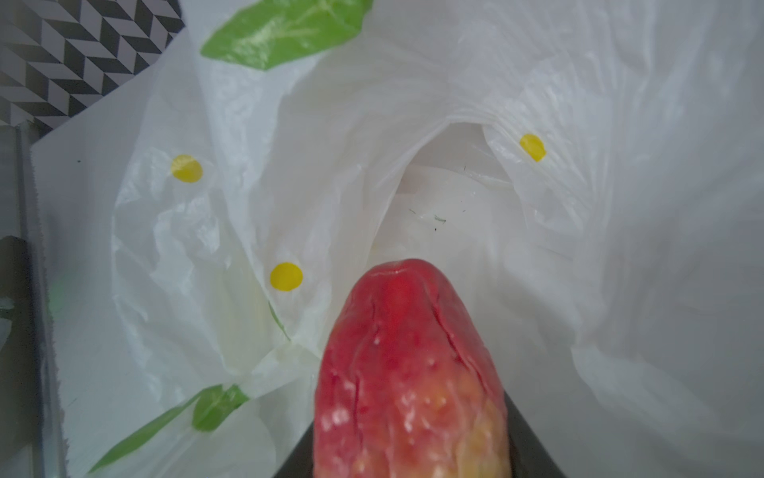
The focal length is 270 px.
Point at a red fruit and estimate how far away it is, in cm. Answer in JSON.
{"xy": [412, 410], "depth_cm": 6.2}
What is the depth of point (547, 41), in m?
0.08
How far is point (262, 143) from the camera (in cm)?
7.5
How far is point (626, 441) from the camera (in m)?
0.12
